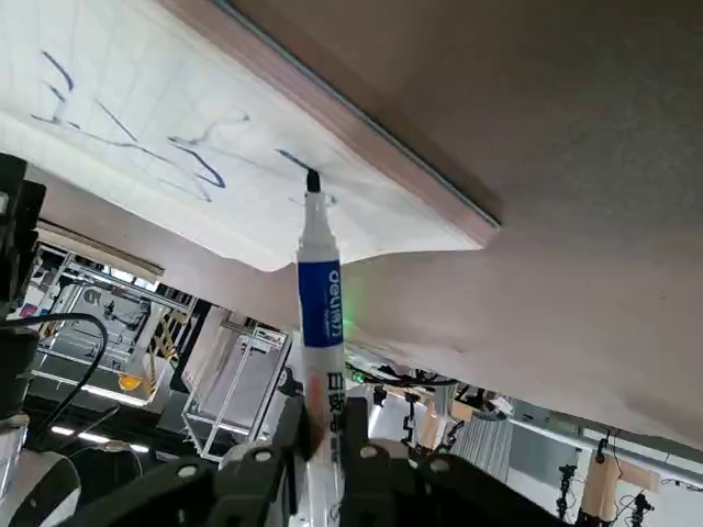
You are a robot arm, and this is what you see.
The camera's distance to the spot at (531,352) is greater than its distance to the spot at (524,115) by 240 mm.
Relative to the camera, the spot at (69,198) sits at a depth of 399 mm.
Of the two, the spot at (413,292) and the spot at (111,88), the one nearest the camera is the spot at (111,88).
